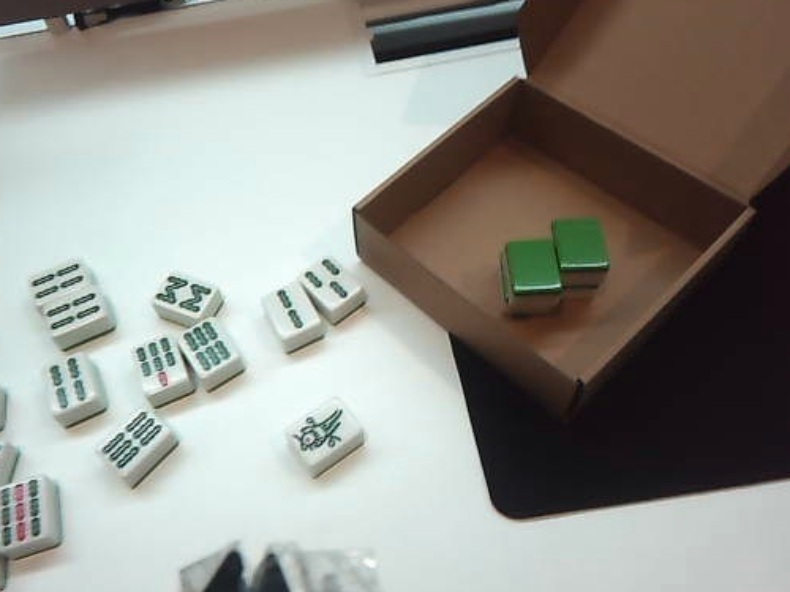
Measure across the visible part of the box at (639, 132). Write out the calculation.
Real span ≈ 20.9 cm
Edges: (520, 38), (749, 219)
Apparent span = √((749 - 520)² + (219 - 38)²) = 292 px
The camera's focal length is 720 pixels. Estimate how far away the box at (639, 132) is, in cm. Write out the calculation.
Depth = focal length · real span / apparent span = 720 · 20.9 / 292 = 51.5 cm
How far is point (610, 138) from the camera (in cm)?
53.9
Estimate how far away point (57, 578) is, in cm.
45.8
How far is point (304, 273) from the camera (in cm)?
54.3
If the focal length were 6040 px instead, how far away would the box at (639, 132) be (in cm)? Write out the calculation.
Depth = focal length · real span / apparent span = 6040 · 20.9 / 292 = 432.3 cm
